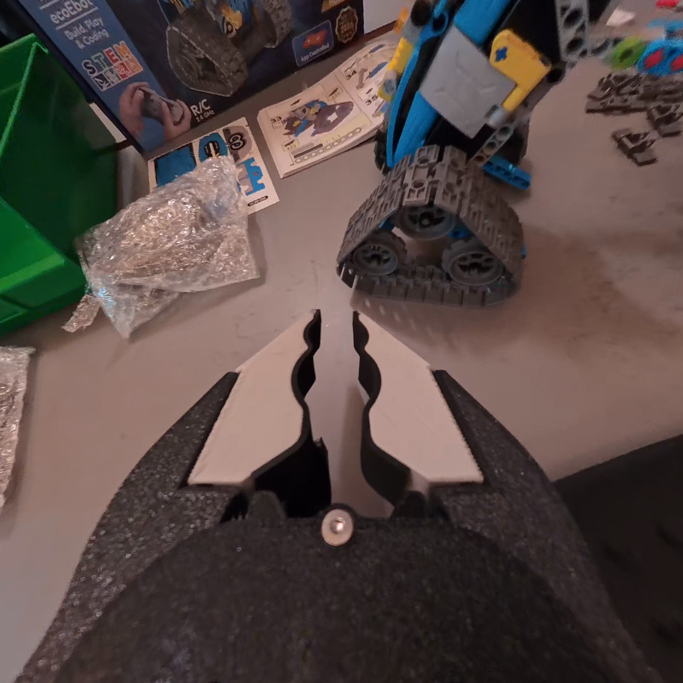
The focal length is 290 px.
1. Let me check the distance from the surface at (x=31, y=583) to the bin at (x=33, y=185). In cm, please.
27.0 centimeters
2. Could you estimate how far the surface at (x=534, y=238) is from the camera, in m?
0.202 meters
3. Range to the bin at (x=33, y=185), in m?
0.213 meters
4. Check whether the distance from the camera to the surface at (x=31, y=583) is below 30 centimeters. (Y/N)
Y
